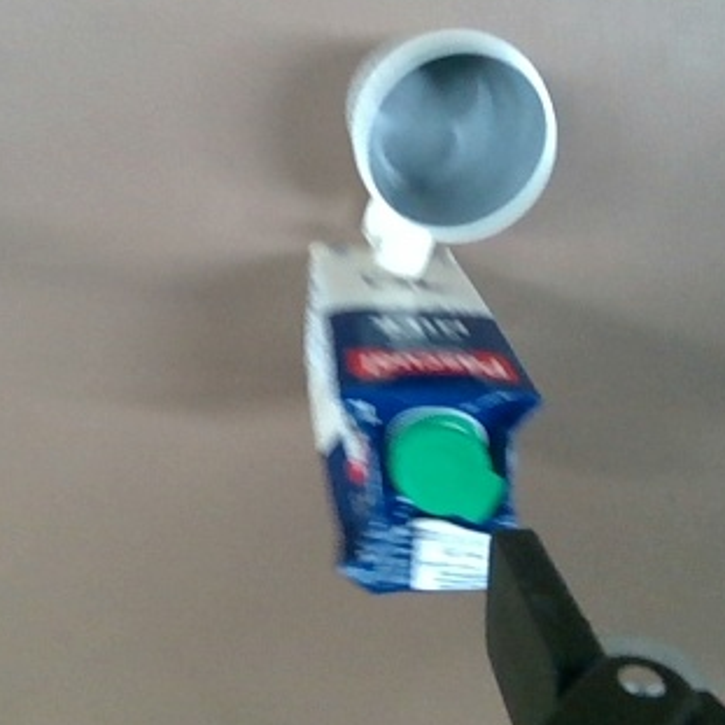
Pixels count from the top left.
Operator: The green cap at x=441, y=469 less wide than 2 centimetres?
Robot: No.
